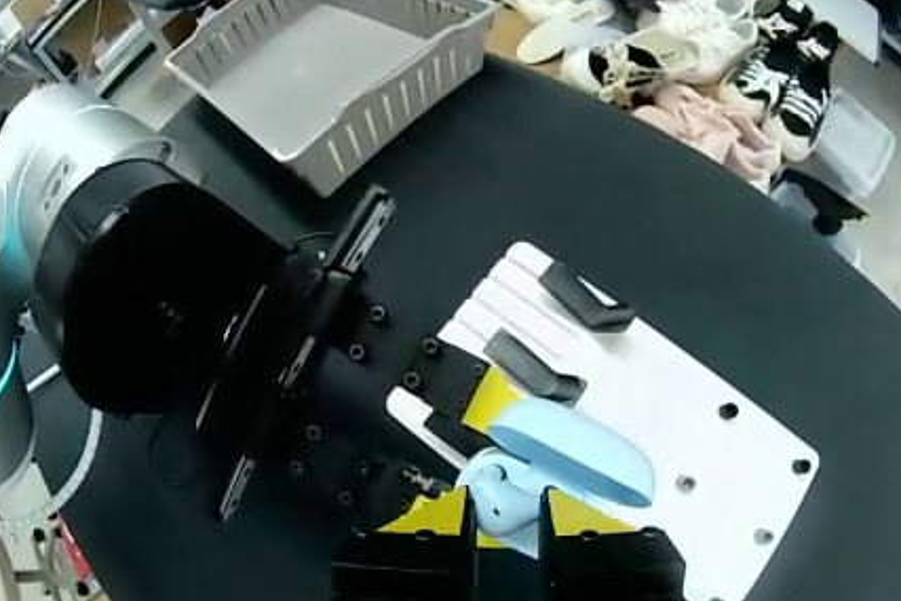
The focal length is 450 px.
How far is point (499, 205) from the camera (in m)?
0.355
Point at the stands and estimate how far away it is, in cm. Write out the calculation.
Location: (579, 300)
Opposite edges: (543, 274), (626, 328)
Apparent span = √((626 - 543)² + (328 - 274)²) = 99 px
Actual span ≈ 6.6 cm
Depth = focal length · actual span / apparent span = 450 · 6.6 / 99 = 30.0 cm
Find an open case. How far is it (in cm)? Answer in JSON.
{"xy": [539, 464], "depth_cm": 11.4}
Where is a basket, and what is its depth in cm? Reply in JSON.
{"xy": [376, 112], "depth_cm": 33.3}
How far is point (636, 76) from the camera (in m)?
0.642
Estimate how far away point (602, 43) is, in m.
0.669
